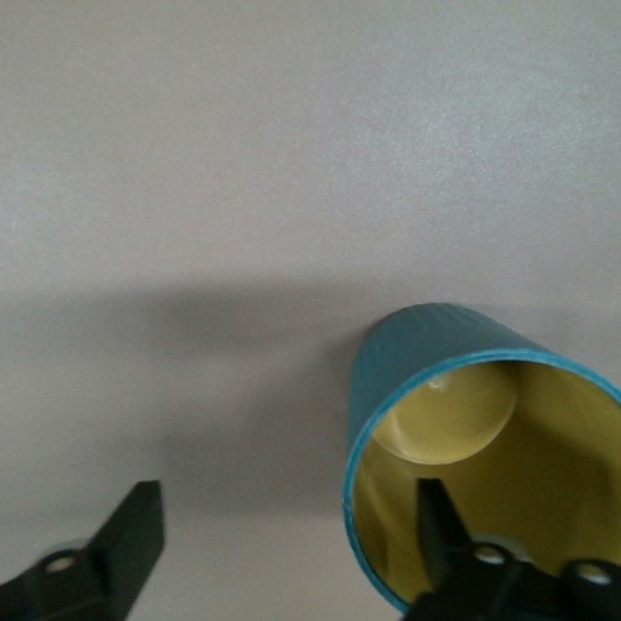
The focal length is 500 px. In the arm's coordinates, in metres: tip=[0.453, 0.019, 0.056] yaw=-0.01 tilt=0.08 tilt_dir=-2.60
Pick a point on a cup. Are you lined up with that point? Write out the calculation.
Cup: at (556, 471)
Spot straight below the gripper: (306, 424)
Gap right in the picture: about 0.091 m
Gap up in the picture: about 0.002 m
Picture right, in the arm's axes = (cos(yaw), sin(yaw)) = (cos(-0.01), sin(-0.01)) = (1.000, -0.010)
Picture up, in the arm's axes = (-sin(yaw), cos(yaw)) = (0.010, 1.000)
Move = gap right * picture right + gap up * picture up = 0.091 * (1.000, -0.010) + 0.002 * (0.010, 1.000) = (0.091, 0.001) m
Target = tip + move = (0.453, 0.019) + (0.091, 0.001) = (0.544, 0.020) m
Length of the move = sqrt(0.091^2 + 0.001^2) = 0.091 m
Lined up (within 0.02 m)? 0.091 >= 0.02, so no
